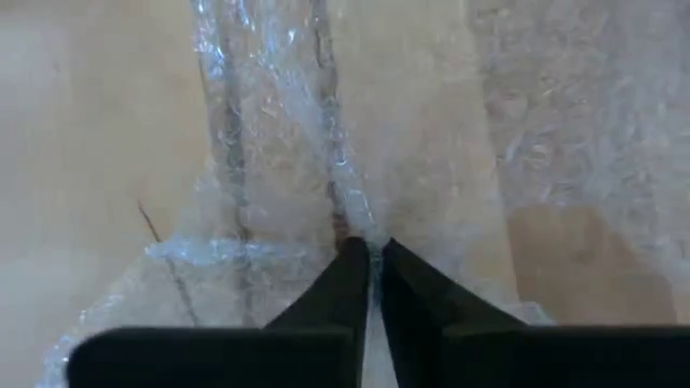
Say which is more distant from the camera: point (405, 302) or point (377, 344). Answer in a sentence.
Point (377, 344) is more distant.
Estimate the camera's range to point (73, 161). Give it in centimeters. Tell me briefly.
11.0 cm, roughly.
What depth would a depth sensor at the camera report for point (190, 149) in centimeters? Answer in a sentence.
I'd say 10.7 cm.
Distance of point (621, 69) from the lens in centimeters? Tell me briefly.
9.9 cm.
